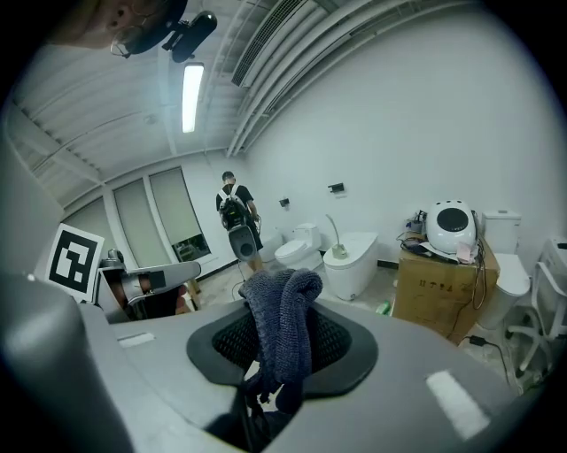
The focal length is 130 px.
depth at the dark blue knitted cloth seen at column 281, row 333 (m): 0.07
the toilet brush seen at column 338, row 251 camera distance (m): 1.15
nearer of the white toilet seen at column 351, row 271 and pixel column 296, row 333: pixel column 296, row 333
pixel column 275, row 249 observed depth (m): 2.77
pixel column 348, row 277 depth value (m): 1.12
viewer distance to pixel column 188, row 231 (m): 2.60
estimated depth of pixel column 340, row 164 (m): 1.46
